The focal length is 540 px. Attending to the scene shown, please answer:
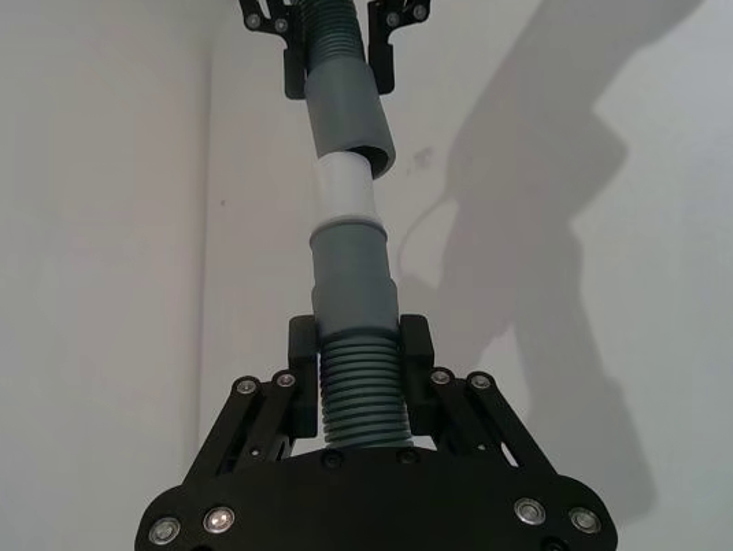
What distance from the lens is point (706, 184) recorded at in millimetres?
230

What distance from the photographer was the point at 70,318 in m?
0.490

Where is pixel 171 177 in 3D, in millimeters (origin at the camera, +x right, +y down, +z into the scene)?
(-228, -115, 619)

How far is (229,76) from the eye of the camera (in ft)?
2.159

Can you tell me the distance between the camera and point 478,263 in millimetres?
301

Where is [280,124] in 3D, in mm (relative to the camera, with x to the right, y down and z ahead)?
(-87, -151, 533)

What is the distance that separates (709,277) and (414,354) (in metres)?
0.144

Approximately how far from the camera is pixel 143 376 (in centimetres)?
53.2

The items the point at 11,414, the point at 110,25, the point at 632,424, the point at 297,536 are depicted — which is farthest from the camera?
the point at 110,25

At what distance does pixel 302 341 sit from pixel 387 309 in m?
0.026

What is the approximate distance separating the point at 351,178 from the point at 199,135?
554mm

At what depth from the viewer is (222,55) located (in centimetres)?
69.4

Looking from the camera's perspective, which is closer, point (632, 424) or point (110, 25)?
point (632, 424)

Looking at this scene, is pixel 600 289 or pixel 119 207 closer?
pixel 600 289

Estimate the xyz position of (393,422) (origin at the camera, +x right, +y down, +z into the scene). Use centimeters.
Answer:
(0.7, 4.0, 14.9)

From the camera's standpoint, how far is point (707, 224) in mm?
226

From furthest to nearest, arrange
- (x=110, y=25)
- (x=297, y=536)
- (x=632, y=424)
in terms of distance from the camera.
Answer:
(x=110, y=25)
(x=632, y=424)
(x=297, y=536)

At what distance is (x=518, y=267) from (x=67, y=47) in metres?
0.535

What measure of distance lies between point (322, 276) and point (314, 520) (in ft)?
0.247

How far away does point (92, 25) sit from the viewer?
1.895ft

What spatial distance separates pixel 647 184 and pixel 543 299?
0.069m

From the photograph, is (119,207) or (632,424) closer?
(632,424)

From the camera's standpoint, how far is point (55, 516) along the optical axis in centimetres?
42.8
